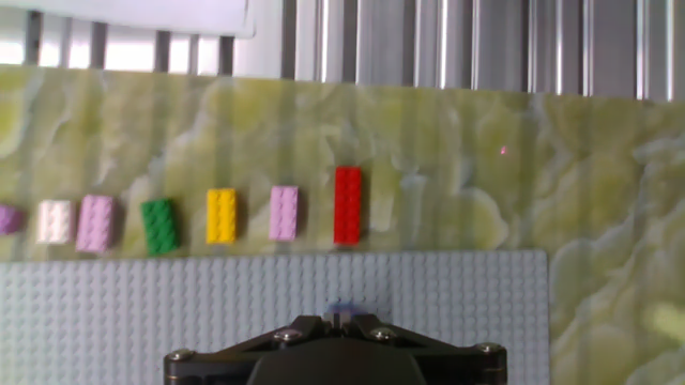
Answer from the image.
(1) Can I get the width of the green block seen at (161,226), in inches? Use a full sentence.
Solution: The green block seen at (161,226) is approximately 0.7 in in width.
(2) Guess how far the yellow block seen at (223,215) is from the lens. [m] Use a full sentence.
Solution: Along the camera's viewing axis, the yellow block seen at (223,215) is 0.292 m out.
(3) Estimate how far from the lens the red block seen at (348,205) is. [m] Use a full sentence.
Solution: From where the picture was taken, the red block seen at (348,205) is about 0.298 m away.
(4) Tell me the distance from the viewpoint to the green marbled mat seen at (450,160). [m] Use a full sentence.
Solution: From the lens, the green marbled mat seen at (450,160) is about 0.314 m away.
